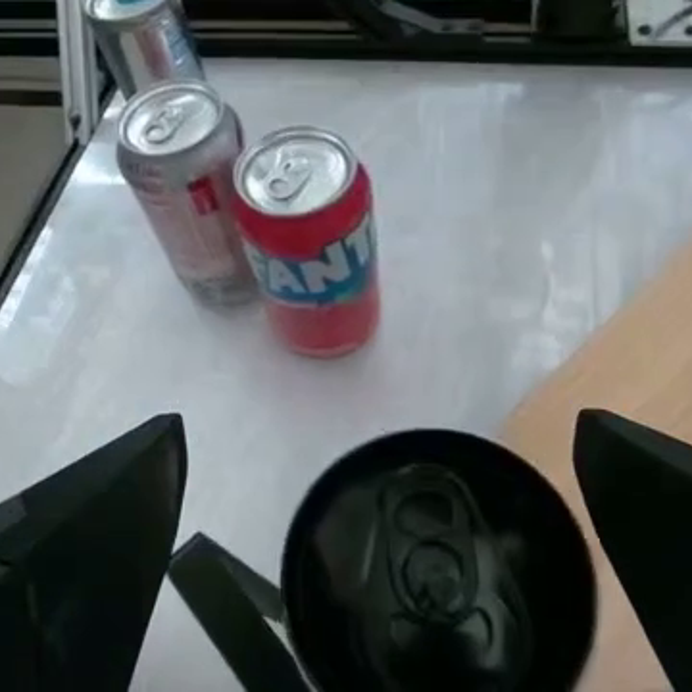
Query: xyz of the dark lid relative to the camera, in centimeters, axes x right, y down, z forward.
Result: 2.1, 3.9, 11.2
